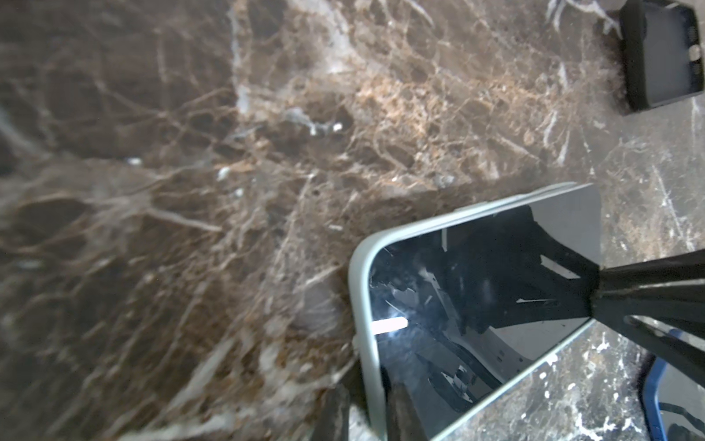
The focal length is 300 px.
[request] Camera-to-dark case seen at (x=661, y=52) range? A rough figure will do.
[reply] 236 mm
[request] Camera-to-spot at pixel (x=563, y=109) range? A rough figure will do.
[reply] 170 mm
[request] Camera-to-pale phone case seen at (x=362, y=300) range? A rough figure will do.
[reply] 95 mm
[request] Camera-to-spot at pixel (x=42, y=264) range? A rough figure will do.
[reply] 70 mm
[request] Camera-to-spot at pixel (x=111, y=218) range? A rough figure will do.
[reply] 76 mm
[request] Camera-to-spot at pixel (x=45, y=394) range? A rough figure will do.
[reply] 68 mm
